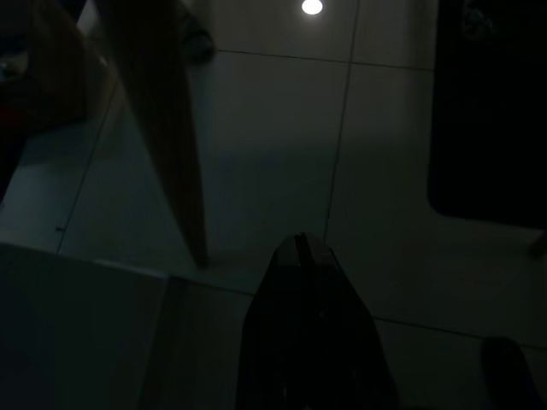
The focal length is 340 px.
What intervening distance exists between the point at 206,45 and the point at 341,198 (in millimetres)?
494

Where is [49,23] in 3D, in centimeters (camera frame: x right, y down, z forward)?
(-52.7, -42.8, 79.7)

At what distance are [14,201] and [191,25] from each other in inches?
23.35

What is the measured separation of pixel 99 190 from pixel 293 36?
589 millimetres

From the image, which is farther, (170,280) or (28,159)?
(28,159)

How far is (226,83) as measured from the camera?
81.3 centimetres

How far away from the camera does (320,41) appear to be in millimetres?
824

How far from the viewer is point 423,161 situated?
2.408 feet

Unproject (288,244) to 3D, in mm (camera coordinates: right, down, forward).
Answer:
(4, 11, 93)

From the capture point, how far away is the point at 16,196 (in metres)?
0.797

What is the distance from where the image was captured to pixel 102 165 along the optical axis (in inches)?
31.54

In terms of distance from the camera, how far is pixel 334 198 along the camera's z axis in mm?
716

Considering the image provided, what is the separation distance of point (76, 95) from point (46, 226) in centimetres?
33.2

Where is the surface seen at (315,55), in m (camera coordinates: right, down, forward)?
(0.100, -0.360, 0.816)

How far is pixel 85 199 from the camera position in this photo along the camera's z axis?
2.557ft

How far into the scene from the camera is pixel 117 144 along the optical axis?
814 millimetres

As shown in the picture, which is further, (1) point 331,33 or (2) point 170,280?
(1) point 331,33

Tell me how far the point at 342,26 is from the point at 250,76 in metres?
0.259

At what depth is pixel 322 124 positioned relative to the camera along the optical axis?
769mm

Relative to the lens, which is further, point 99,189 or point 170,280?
point 99,189

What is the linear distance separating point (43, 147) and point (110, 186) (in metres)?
0.214
